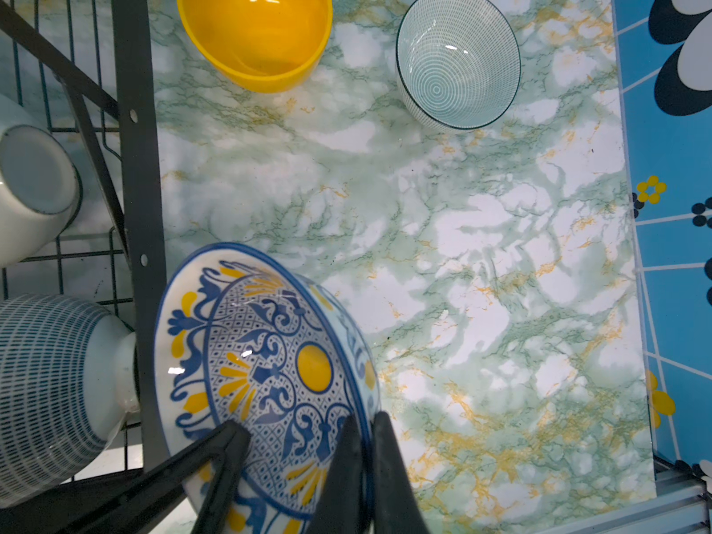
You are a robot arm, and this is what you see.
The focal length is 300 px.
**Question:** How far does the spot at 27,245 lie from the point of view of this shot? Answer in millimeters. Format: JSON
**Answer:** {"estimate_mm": 195}

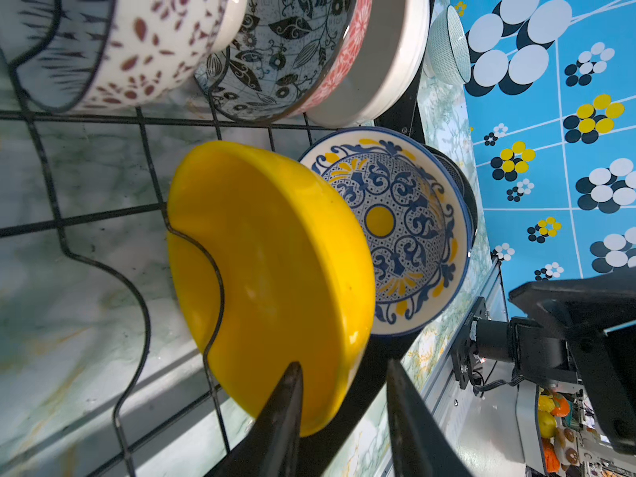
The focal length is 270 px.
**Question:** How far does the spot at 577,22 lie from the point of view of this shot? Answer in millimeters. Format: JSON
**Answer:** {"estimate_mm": 488}

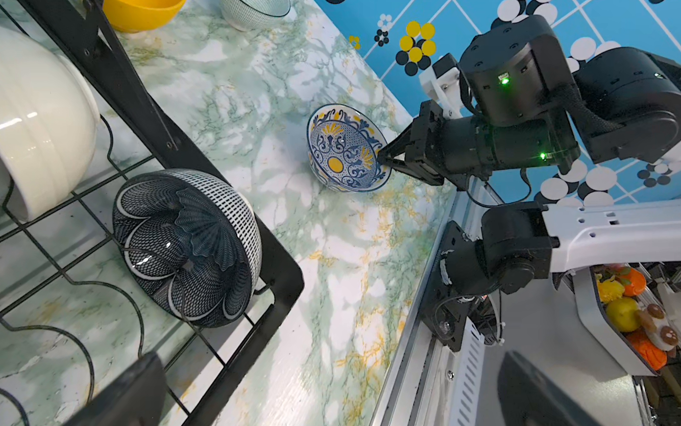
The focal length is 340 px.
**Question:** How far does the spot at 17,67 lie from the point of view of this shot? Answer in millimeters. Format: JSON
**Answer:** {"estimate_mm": 164}

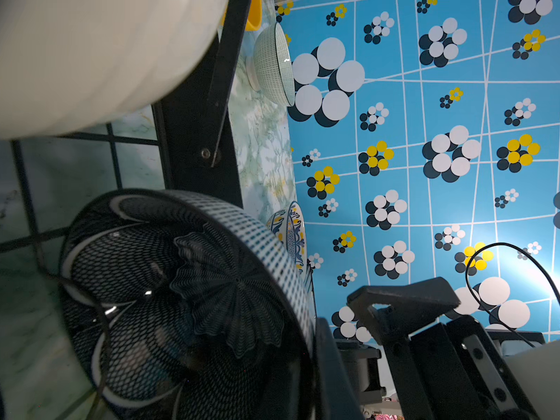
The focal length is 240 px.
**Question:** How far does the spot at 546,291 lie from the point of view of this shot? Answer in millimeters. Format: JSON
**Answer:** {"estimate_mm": 551}

